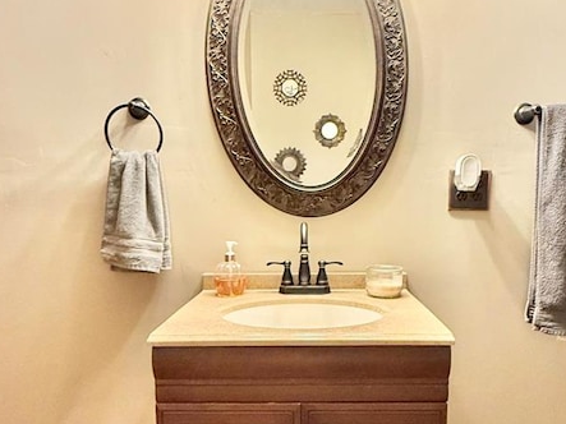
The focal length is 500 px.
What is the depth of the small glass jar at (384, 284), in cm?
144.2
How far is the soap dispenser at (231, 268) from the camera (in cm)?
148.4
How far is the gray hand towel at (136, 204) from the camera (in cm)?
143.4
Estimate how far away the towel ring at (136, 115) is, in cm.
149.2
